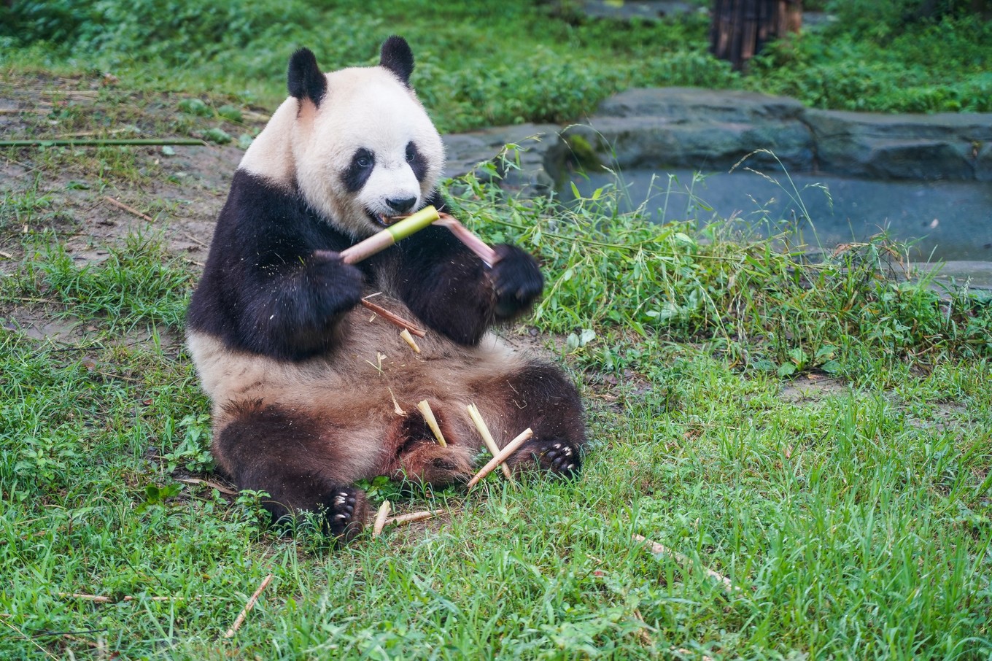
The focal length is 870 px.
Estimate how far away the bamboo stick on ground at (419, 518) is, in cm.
323.6
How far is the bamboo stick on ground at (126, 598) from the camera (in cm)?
273.8
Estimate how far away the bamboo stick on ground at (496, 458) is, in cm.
349.6
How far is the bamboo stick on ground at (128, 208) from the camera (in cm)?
535.2
